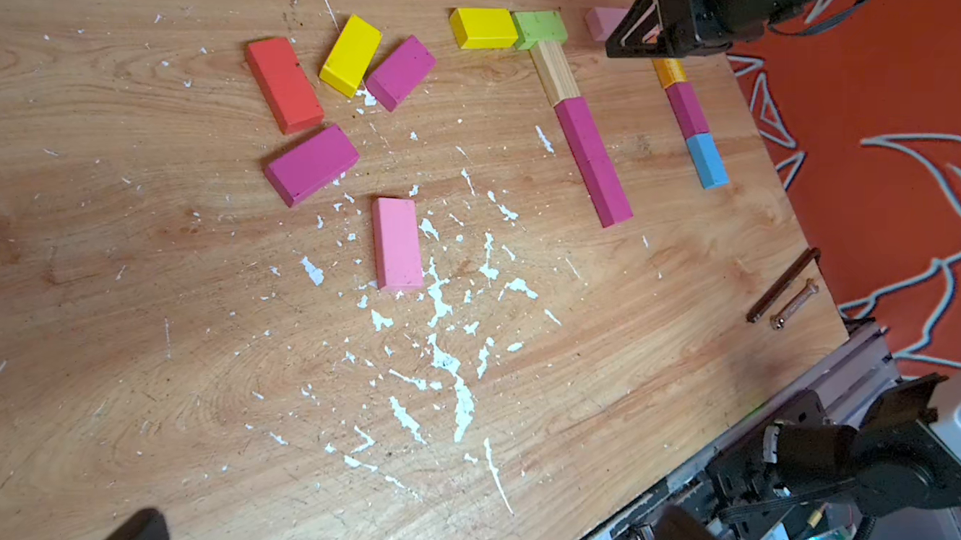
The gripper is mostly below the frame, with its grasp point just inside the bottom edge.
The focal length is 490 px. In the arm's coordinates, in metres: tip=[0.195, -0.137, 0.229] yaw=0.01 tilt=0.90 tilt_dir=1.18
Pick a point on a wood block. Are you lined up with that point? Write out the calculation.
Wood block: pixel (274, 65)
Spot straight below the gripper: (247, 473)
Error right in the image ≈ -0.010 m, ignoring height (the point only appears right of the landing spot because of the viewpoint)
Error up in the image ≈ 0.243 m
Image right, in the arm's axes = (cos(yaw), sin(yaw)) = (cos(0.01), sin(0.01)) = (1.000, 0.010)
Image up, in the arm's axes = (-sin(yaw), cos(yaw)) = (-0.010, 1.000)
Move = error right * image right + error up * image up = -0.010 * (1.000, 0.010) + 0.243 * (-0.010, 1.000) = (-0.012, 0.243) m
Target = tip + move = (0.195, -0.137) + (-0.012, 0.243) = (0.183, 0.106) m
Length of the move = sqrt((-0.012)^2 + 0.243^2) = 0.243 m
Lined up (within 0.02 m)? 0.243 >= 0.02, so no
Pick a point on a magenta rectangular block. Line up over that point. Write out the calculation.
Magenta rectangular block: pixel (323, 158)
Spot straight below the gripper: (247, 473)
Error right in the image ≈ 0.029 m
Error up in the image ≈ 0.186 m
Image right, in the arm's axes = (cos(yaw), sin(yaw)) = (cos(0.01), sin(0.01)) = (1.000, 0.010)
Image up, in the arm's axes = (-sin(yaw), cos(yaw)) = (-0.010, 1.000)
Move = error right * image right + error up * image up = 0.029 * (1.000, 0.010) + 0.186 * (-0.010, 1.000) = (0.027, 0.186) m
Target = tip + move = (0.195, -0.137) + (0.027, 0.186) = (0.222, 0.049) m
Length of the move = sqrt(0.027^2 + 0.186^2) = 0.188 m
Lined up to begin with (within 0.02 m)? 0.188 >= 0.02, so no
